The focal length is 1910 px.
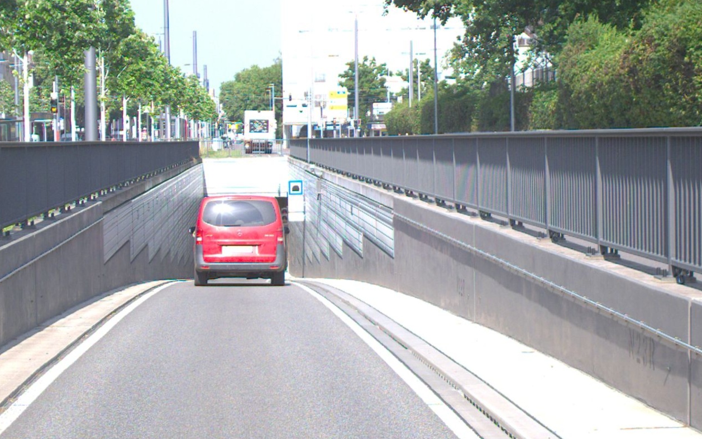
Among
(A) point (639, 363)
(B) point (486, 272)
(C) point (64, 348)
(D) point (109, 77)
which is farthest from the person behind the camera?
(D) point (109, 77)

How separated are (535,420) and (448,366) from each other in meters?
4.18

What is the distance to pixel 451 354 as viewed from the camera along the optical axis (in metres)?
16.9

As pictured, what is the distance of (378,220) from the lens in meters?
40.6

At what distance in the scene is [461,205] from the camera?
2616 cm

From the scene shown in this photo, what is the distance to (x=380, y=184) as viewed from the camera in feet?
135

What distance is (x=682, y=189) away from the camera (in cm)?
1277

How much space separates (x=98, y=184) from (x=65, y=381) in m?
16.1

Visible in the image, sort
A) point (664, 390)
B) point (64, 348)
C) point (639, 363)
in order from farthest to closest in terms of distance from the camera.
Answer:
point (64, 348)
point (639, 363)
point (664, 390)

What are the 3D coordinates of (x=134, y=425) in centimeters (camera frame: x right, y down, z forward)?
(-135, 128, 1191)

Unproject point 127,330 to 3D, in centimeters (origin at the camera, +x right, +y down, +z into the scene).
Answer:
(-242, 119, 2065)

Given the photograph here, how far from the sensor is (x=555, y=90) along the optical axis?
209 ft

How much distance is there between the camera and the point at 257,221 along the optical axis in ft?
126

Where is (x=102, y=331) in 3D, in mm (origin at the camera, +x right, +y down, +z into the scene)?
(-2653, 1187, 20370)

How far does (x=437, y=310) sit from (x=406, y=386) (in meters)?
9.60

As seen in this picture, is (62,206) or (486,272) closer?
(486,272)

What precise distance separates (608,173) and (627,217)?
0.78 meters

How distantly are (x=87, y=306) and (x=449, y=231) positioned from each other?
4.93 metres

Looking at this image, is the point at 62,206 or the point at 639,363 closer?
the point at 639,363

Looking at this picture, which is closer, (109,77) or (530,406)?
(530,406)

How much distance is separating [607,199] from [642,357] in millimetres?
2556

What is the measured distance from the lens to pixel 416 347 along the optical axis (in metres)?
18.3

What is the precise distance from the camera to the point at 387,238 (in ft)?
124
